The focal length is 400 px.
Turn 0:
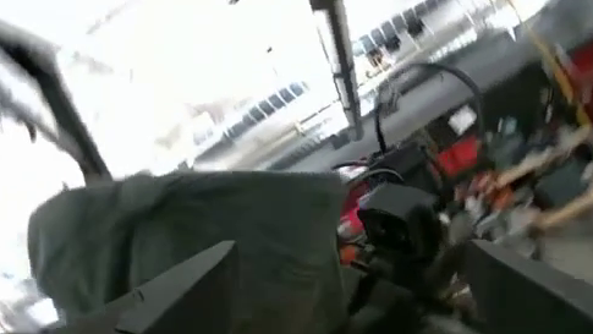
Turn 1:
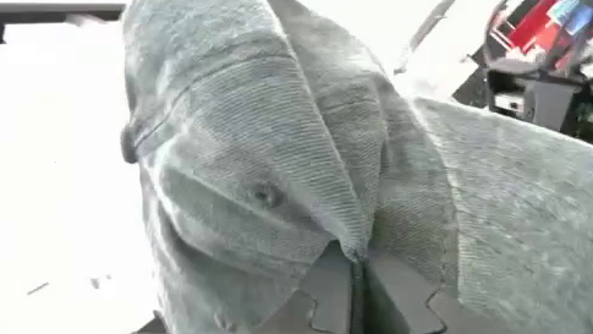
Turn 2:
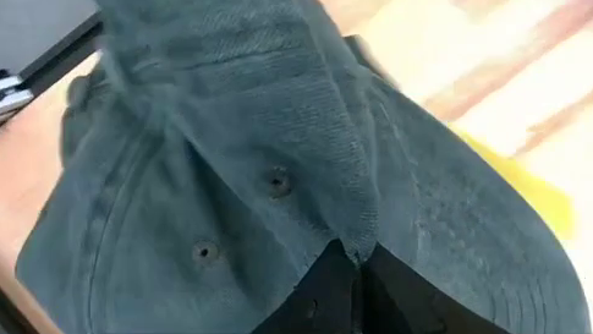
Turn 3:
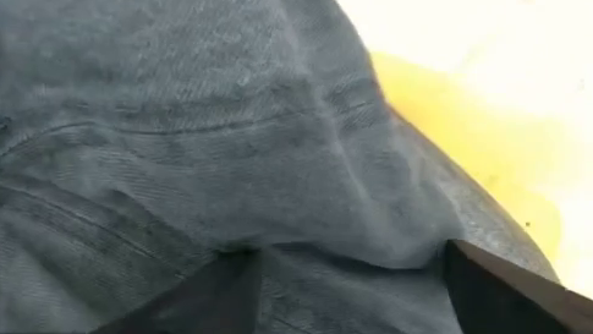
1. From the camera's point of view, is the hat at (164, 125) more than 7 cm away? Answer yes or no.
yes
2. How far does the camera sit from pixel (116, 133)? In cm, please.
11 cm
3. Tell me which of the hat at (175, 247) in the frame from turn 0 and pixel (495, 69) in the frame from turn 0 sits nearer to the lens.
the hat at (175, 247) in the frame from turn 0
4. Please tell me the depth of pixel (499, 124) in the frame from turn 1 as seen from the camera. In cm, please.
13 cm
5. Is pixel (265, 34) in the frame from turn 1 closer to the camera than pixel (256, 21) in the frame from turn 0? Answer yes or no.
yes
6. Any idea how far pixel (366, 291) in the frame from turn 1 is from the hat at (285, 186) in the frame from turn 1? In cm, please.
3 cm
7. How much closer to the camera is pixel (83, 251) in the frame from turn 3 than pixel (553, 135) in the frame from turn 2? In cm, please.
16 cm
